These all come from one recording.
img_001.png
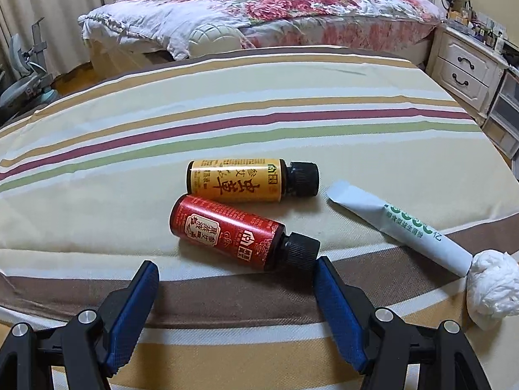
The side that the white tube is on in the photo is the right.
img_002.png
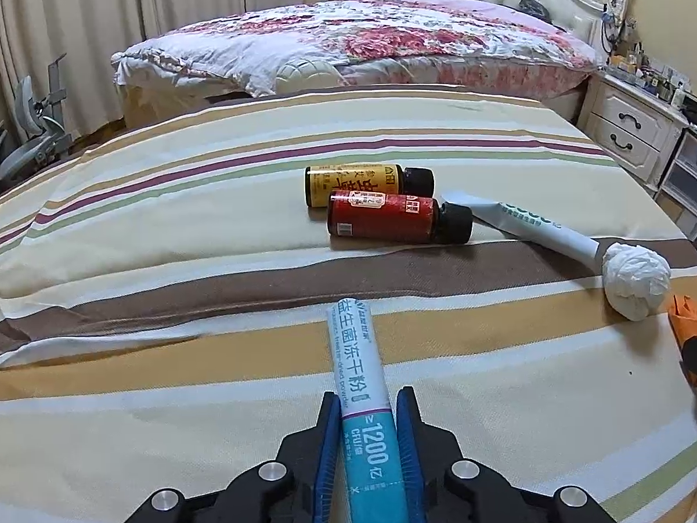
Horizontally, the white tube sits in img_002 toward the right.
